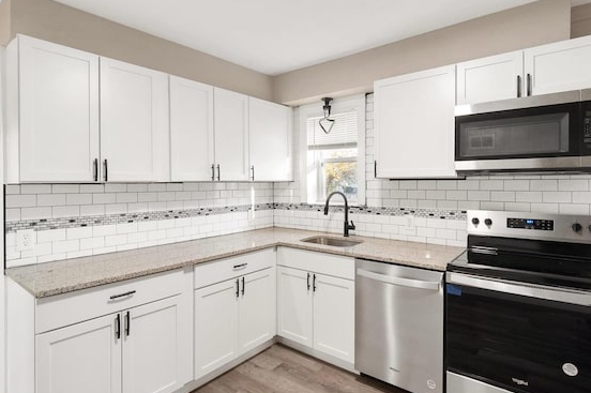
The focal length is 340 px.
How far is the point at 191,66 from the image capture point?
9.71ft

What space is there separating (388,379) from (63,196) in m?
2.55

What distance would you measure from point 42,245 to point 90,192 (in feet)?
1.48

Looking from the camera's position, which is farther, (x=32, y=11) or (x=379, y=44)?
(x=379, y=44)

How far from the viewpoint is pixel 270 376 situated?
258 centimetres

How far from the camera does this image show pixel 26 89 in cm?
187

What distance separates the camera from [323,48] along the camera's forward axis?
2951mm

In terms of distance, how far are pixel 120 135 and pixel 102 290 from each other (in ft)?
3.35

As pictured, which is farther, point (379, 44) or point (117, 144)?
point (379, 44)

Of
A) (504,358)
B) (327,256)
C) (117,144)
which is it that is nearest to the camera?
(504,358)

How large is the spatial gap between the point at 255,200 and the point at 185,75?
58.3 inches

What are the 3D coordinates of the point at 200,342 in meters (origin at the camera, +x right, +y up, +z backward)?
(-0.66, -1.01, -2.38)

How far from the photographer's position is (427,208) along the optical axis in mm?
2835

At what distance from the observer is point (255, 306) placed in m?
2.78

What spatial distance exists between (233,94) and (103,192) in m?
1.35

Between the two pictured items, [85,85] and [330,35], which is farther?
[330,35]

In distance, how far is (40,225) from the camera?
2184 millimetres

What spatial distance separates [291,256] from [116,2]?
2.22 metres

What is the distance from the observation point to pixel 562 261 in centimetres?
211

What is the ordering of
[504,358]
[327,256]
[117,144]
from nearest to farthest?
[504,358], [117,144], [327,256]

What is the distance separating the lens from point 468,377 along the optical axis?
2.00 m

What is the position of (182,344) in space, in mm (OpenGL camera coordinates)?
(-749, -979, -2262)

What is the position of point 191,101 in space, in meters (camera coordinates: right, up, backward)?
(-0.84, 0.77, -2.70)
